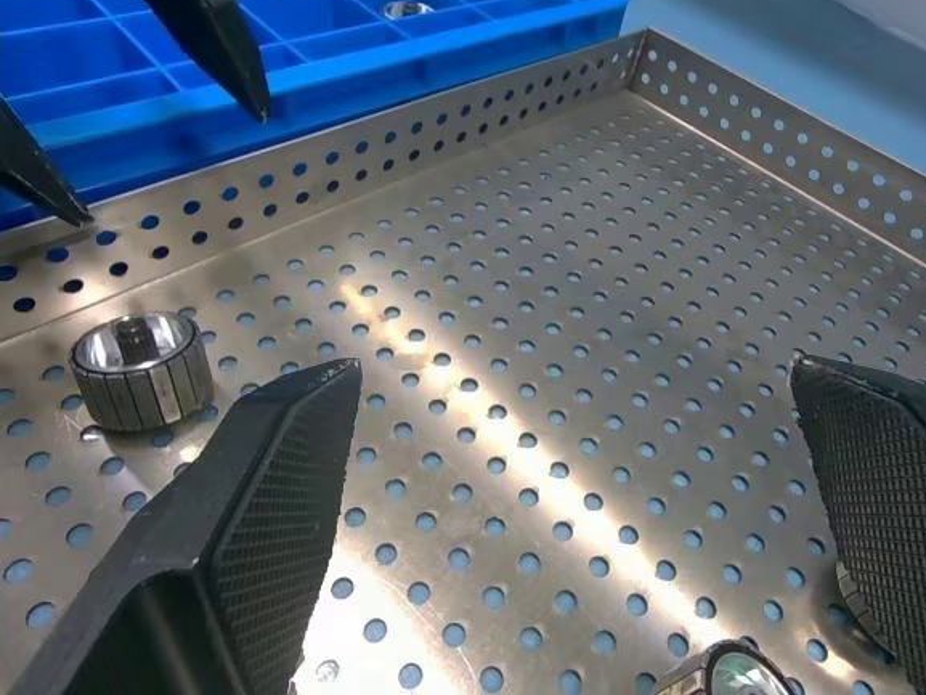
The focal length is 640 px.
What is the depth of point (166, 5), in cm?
18.4
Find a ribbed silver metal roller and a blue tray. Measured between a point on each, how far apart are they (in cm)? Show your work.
Ribbed silver metal roller: pixel (140, 369), depth: about 19.9 cm
Blue tray: pixel (125, 116), depth: about 25.6 cm
Difference across the image: about 10.5 cm
Depth difference = 25.6 - 19.9 = 5.7 cm
Total distance = sqrt(difference across the image^2 + depth difference^2) = sqrt(10.5^2 + 5.7^2) = 11.9 cm
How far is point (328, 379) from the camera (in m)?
0.087
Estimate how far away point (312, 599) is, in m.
0.080
